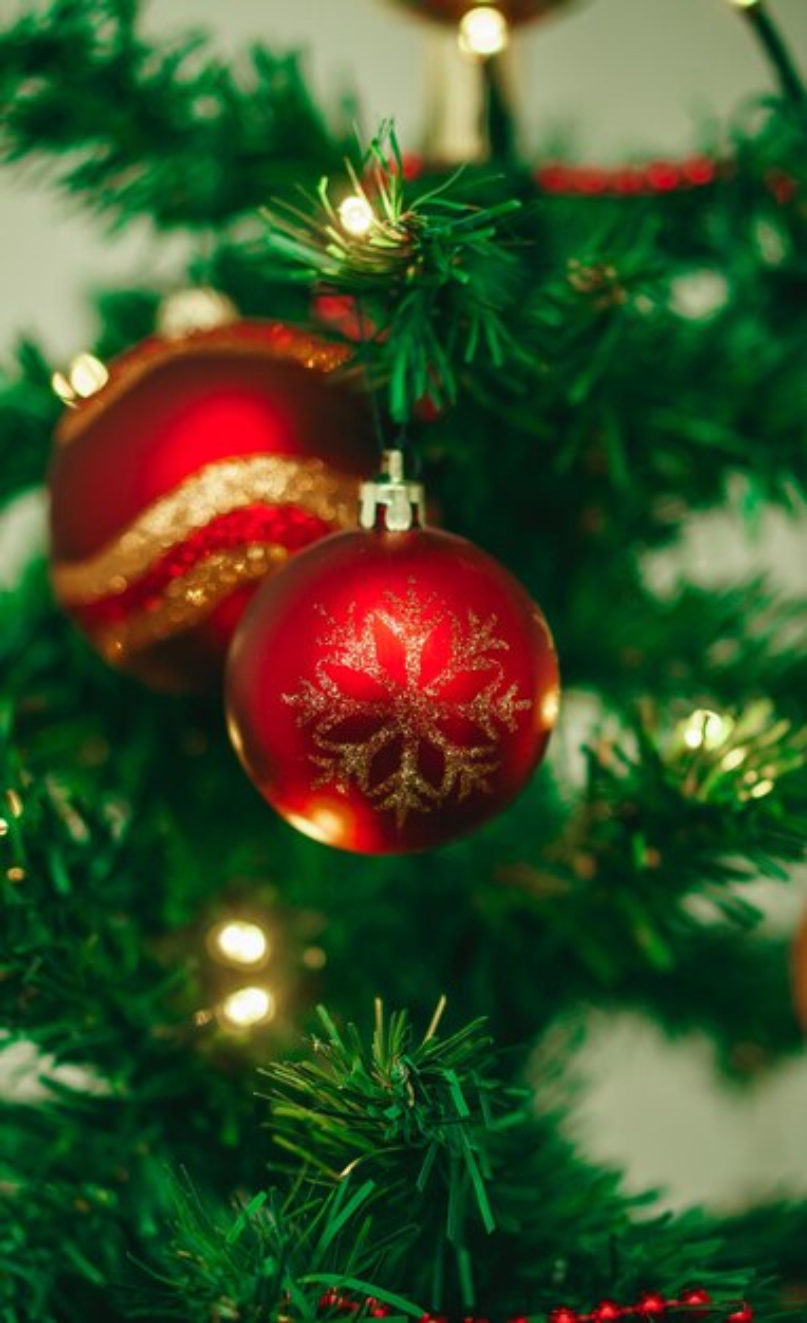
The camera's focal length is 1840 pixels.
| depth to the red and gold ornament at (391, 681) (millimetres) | 321 |
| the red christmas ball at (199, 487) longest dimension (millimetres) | 76 |
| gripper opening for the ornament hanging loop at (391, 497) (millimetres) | 12 |
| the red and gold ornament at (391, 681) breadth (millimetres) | 58 |
